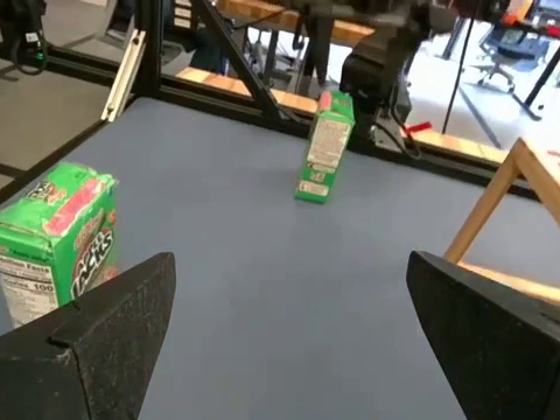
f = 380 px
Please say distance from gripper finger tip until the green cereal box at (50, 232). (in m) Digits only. 0.167
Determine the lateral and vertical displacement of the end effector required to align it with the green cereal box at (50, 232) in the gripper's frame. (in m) 0.131 left and 0.032 down
